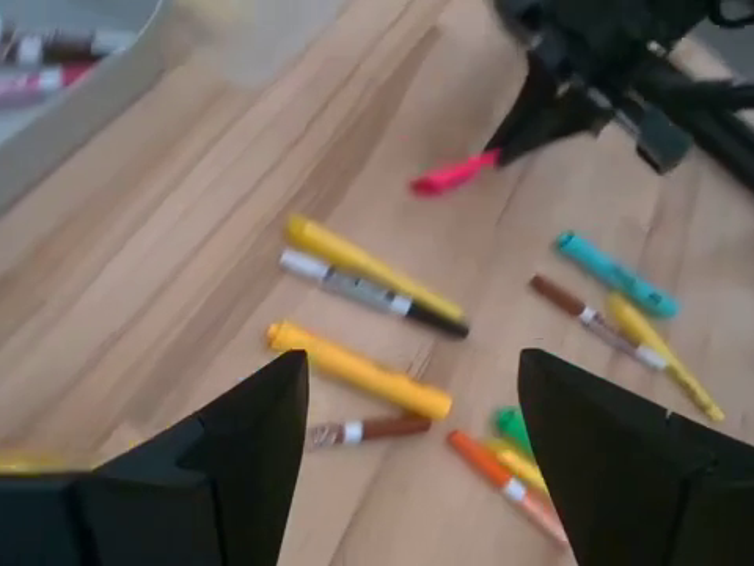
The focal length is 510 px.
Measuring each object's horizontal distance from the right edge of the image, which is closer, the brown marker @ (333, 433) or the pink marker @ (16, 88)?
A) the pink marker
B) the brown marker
B)
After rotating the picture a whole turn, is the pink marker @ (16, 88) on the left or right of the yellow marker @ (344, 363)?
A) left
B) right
A)
